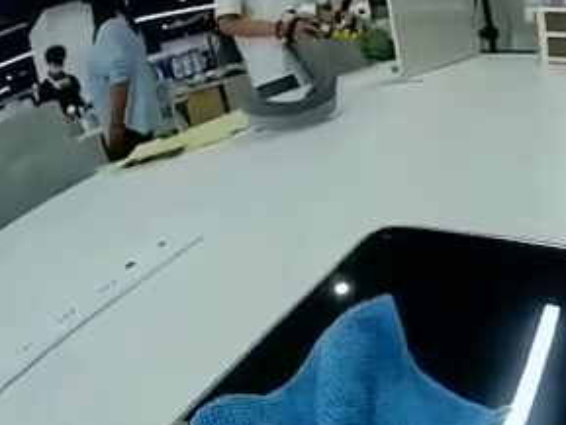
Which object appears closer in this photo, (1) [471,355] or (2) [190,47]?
(1) [471,355]

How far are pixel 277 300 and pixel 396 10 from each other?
92.2 cm

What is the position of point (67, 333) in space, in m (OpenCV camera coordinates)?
(-0.155, 0.079, 0.256)

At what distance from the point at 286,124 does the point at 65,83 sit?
373.4 cm

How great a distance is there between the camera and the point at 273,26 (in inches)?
53.35

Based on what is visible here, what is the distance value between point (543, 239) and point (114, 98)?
207.8 cm

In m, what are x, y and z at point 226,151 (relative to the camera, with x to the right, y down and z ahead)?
(-0.089, -0.095, 0.635)

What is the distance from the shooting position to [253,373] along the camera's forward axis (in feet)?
0.558

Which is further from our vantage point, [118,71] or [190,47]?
[190,47]

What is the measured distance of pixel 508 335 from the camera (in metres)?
0.149

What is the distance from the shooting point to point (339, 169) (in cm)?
41.3

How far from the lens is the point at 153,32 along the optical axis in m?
5.376

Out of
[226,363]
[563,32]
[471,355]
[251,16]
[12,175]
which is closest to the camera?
[471,355]

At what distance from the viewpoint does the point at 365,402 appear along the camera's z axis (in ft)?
0.398

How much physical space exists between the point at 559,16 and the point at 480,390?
1.328m

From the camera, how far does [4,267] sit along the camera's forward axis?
45.9 centimetres

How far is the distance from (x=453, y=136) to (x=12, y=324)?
19.39 inches

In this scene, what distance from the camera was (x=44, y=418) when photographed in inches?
7.10

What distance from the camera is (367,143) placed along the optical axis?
1.577 ft

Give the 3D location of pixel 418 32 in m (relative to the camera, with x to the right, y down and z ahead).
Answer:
(0.346, -0.502, 1.009)

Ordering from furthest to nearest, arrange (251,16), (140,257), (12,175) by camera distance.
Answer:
(251,16)
(12,175)
(140,257)

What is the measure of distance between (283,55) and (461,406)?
4.745ft

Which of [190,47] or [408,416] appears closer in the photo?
[408,416]
